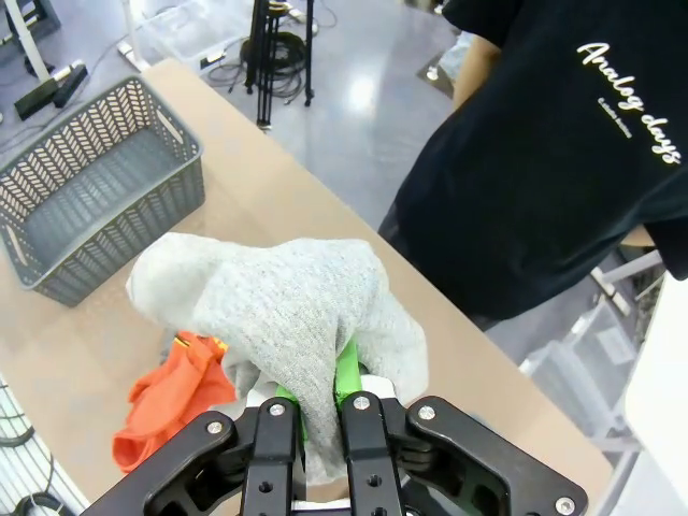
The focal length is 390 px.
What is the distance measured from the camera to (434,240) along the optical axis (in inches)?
25.34

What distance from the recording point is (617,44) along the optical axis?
10.29 inches

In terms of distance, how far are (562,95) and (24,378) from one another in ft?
2.604

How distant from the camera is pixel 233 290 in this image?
0.123 m

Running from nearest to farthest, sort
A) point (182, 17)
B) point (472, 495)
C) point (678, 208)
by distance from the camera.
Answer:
1. point (472, 495)
2. point (678, 208)
3. point (182, 17)

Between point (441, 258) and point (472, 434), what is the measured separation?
0.589 metres

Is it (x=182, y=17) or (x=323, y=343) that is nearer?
(x=323, y=343)

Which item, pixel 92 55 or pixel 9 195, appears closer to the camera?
pixel 9 195

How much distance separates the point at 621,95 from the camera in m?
0.284

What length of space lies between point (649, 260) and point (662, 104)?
5.275ft

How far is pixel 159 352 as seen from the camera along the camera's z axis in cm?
48.7

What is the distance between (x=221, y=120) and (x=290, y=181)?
17.6 cm

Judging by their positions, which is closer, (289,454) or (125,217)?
(289,454)

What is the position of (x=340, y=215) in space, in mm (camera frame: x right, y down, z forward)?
(-5, -82, 605)

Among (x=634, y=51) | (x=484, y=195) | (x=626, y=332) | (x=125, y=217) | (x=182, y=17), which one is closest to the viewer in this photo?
(x=634, y=51)

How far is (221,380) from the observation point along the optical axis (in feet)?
1.373

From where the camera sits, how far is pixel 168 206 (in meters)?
0.497

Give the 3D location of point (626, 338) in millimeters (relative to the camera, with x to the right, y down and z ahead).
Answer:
(1334, 330, 1490)

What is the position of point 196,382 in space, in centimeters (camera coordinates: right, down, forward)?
(-16.1, 12.4, 39.5)

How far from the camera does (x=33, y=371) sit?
435mm

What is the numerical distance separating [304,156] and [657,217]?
1504 mm

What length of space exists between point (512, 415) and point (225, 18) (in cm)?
233.4

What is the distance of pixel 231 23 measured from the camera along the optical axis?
1.858m
